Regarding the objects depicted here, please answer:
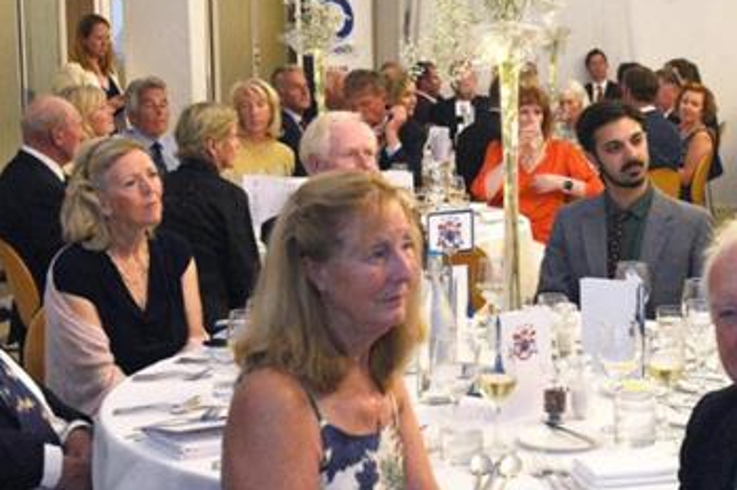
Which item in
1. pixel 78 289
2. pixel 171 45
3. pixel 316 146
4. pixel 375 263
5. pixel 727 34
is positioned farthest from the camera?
pixel 727 34

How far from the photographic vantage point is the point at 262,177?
742cm

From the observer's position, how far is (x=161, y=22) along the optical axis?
976 centimetres

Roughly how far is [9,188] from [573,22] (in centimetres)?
1023

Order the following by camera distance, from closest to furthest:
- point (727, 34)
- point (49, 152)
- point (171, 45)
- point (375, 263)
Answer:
point (375, 263) → point (49, 152) → point (171, 45) → point (727, 34)

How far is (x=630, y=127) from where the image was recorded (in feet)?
16.1

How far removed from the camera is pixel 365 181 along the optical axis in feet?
9.37

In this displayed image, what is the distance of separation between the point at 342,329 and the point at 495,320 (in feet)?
2.12

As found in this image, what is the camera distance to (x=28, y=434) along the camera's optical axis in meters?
3.88

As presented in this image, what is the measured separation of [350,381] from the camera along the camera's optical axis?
2807 millimetres

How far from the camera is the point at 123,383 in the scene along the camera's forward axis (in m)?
4.00

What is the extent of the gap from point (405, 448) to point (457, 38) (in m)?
6.28

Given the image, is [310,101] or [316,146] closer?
[316,146]

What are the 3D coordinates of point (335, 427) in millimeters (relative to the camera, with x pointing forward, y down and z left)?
(2725, 328, 58)

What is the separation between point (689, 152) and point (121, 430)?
7239 mm

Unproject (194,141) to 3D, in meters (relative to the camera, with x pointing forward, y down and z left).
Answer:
(6.05, -0.41, 0.68)

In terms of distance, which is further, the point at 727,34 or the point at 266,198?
the point at 727,34

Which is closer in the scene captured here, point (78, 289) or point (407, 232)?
point (407, 232)

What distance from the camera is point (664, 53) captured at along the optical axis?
50.6 feet

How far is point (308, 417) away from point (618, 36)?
1337 centimetres

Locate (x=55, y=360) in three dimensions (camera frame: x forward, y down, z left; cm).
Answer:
(447, 34, 91)

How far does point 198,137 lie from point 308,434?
3.53 metres

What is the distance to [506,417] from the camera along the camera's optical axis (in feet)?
10.9
